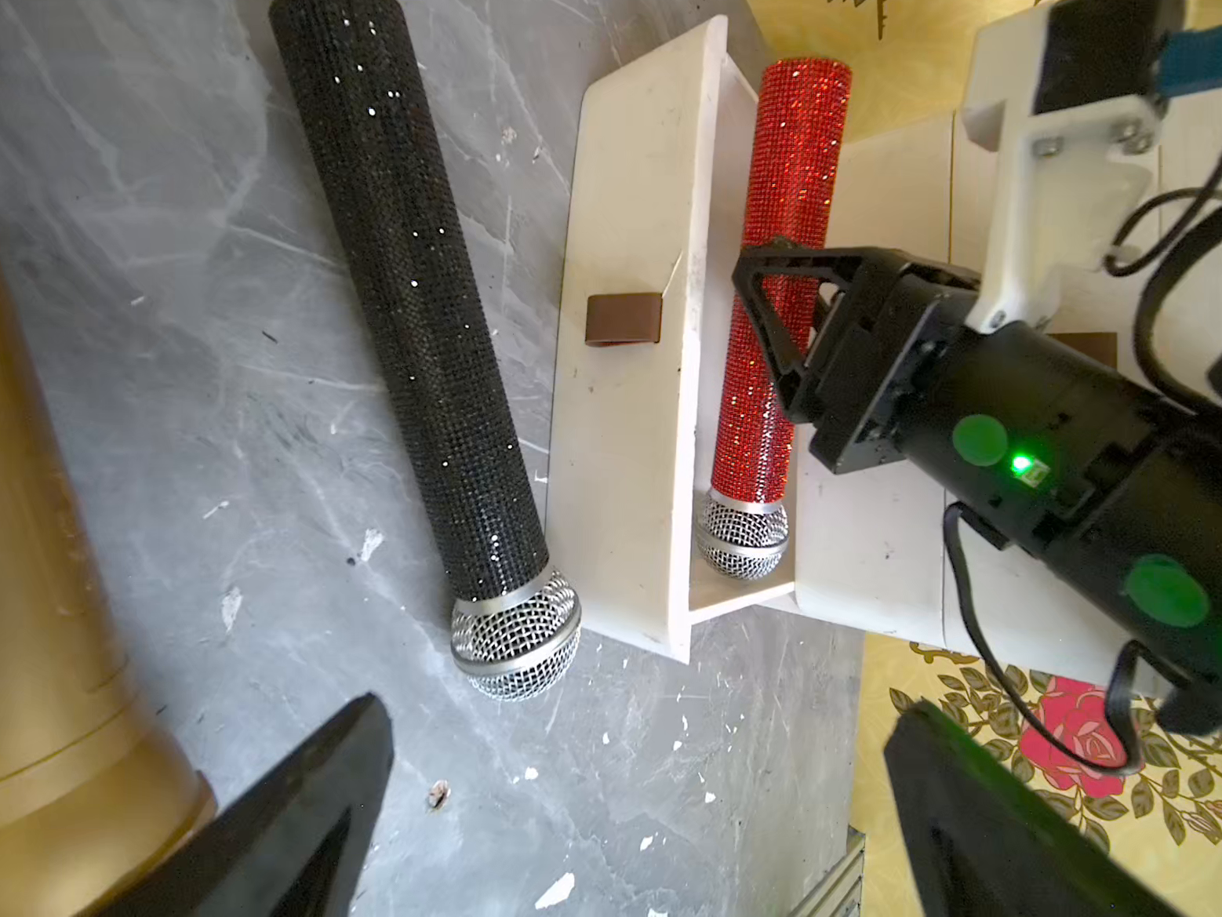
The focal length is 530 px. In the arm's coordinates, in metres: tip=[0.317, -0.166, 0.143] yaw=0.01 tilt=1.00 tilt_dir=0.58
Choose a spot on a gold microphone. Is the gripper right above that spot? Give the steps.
Gold microphone: at (49, 794)
Going straight down, the gripper lands at: (313, 593)
Offset right in the image ≈ -0.063 m
Offset up in the image ≈ -0.017 m
Image right, in the arm's axes = (cos(yaw), sin(yaw)) = (cos(0.01), sin(0.01)) = (1.000, 0.010)
Image up, in the arm's axes = (-sin(yaw), cos(yaw)) = (-0.010, 1.000)
Move = offset right * image right + offset up * image up = -0.063 * (1.000, 0.010) + (-0.017) * (-0.010, 1.000) = (-0.063, -0.018) m
New position = tip + move = (0.317, -0.166) + (-0.063, -0.018) = (0.254, -0.184) m
Distance to move = sqrt((-0.063)^2 + (-0.018)^2) = 0.066 m
Lined up (within 0.02 m)? 0.066 >= 0.02, so no
